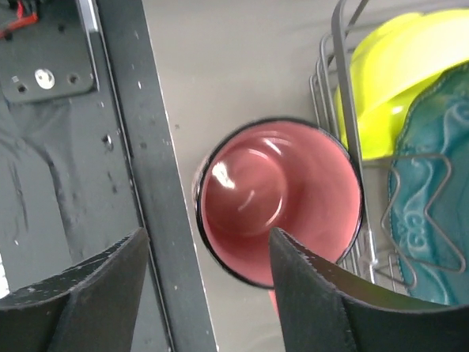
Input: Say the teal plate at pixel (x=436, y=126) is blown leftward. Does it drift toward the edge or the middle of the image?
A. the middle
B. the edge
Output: A
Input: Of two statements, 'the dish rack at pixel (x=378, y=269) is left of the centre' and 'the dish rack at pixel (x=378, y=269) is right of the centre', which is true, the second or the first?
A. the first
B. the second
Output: B
